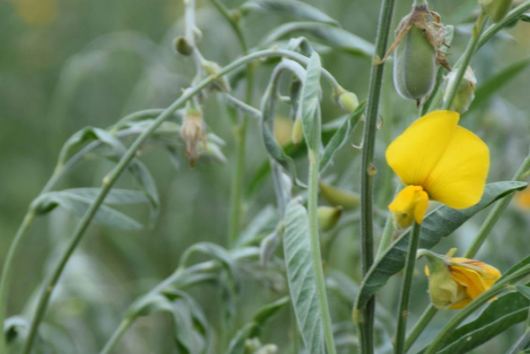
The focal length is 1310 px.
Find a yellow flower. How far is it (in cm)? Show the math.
Location: (436, 165)
Opposite edges: (395, 223), (465, 129)
Span in the image = sqrt((465 - 395)^2 + (223 - 129)^2) = 117 px
Physical span: about 2.9 cm
Distance = focal length * physical span / span in the image = 1310 * 2.9 / 117 = 32.5 cm
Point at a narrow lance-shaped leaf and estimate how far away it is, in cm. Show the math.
Location: (427, 238)
Opposite edges: (355, 299), (519, 181)
Span in the image = sqrt((519 - 355)^2 + (299 - 181)^2) = 202 px
Physical span: about 5.3 cm
Distance = focal length * physical span / span in the image = 1310 * 5.3 / 202 = 34.4 cm
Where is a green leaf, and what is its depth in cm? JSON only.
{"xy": [310, 304], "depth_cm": 34.9}
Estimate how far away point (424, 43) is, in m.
0.33
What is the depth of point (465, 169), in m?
0.33
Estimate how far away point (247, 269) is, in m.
0.47
